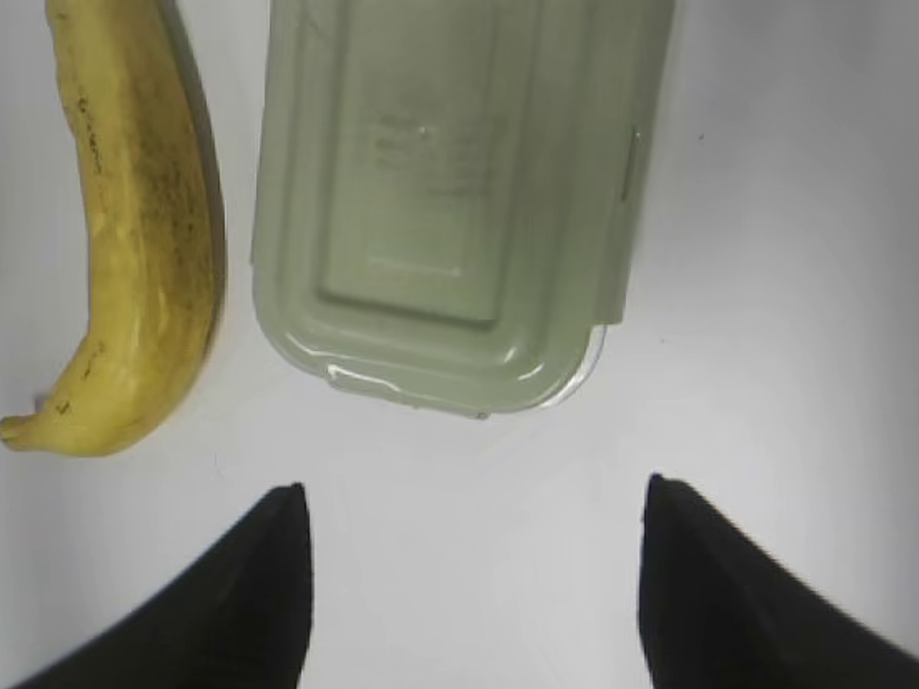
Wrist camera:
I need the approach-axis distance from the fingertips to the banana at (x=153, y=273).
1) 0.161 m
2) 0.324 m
1)
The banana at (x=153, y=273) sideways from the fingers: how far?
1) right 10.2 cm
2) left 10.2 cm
2)
